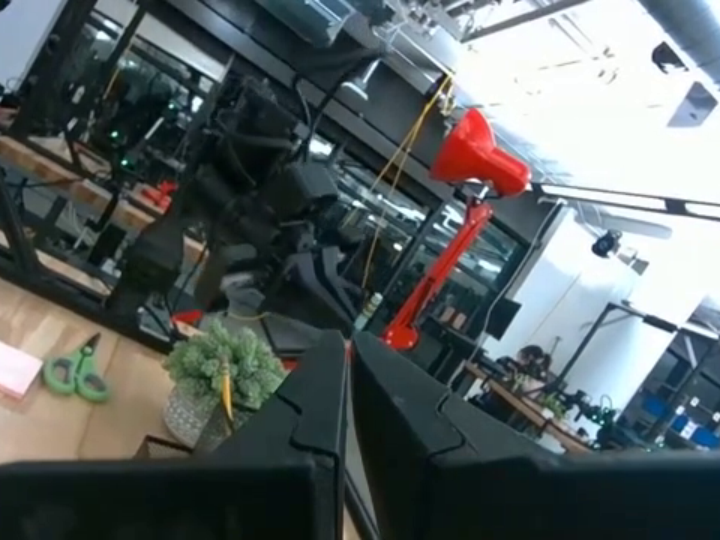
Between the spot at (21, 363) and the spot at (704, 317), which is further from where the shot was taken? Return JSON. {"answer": "spot at (704, 317)"}
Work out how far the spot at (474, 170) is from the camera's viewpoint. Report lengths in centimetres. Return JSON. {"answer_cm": 79}
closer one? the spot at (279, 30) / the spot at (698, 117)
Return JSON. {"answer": "spot at (698, 117)"}
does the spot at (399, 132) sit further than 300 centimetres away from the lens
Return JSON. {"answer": true}
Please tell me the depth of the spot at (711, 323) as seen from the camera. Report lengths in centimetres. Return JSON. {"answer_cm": 453}
